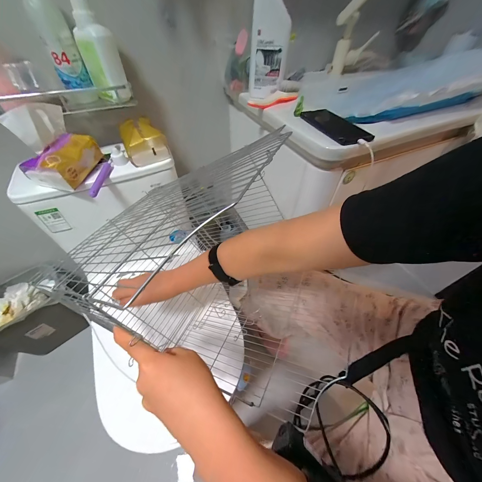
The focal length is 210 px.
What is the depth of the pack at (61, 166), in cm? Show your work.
Edge pixels: (35, 181), (94, 140)
Actual size ~ 16.4 cm
Size in the image = sqrt((94 - 35)**2 + (181 - 140)**2) = 72 px
Distance from the camera = focal length * actual size / size in the image = 210 * 16.4 / 72 = 47.8 cm
